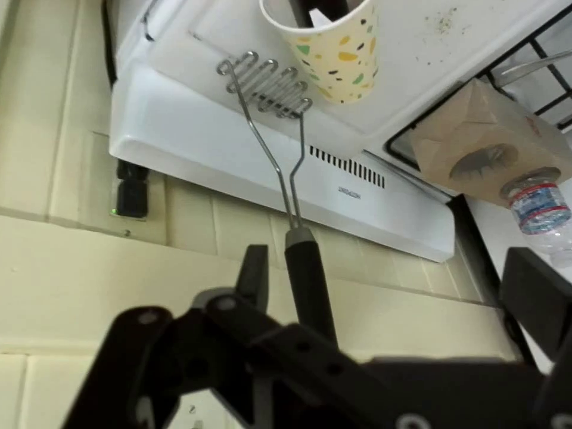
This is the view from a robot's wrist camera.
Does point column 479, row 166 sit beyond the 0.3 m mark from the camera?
yes
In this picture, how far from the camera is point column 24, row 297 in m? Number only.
0.323
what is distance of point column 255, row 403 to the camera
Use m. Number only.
0.099
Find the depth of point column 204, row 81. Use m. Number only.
0.434
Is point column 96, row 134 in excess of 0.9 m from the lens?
no
